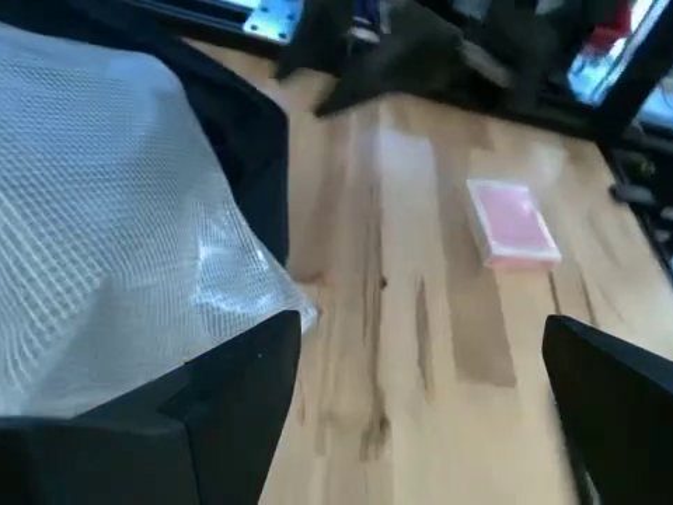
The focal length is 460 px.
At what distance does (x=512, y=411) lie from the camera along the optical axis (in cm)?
28.2

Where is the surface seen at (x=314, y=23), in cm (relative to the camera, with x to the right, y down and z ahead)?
(-1.2, -13.2, 26.3)

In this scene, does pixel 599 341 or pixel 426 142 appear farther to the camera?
pixel 426 142

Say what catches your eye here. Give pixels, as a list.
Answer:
- plastic bag (72, 223)

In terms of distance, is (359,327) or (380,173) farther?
(380,173)

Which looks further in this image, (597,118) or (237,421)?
(597,118)

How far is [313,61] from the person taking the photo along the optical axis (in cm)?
27.6

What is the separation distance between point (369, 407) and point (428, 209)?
194mm

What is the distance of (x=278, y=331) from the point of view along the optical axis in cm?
9.2

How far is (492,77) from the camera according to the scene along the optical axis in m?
0.24

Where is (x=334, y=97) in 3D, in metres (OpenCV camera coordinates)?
(-0.001, -0.086, 0.253)

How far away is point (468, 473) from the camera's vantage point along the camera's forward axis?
9.92 inches

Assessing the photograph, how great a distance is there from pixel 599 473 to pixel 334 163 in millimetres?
363

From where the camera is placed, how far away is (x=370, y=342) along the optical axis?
299 millimetres

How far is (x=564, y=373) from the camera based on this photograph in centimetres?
8.9

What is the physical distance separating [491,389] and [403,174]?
0.22 metres

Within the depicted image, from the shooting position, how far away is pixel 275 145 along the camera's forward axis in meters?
0.33

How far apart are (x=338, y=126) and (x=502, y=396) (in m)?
0.30
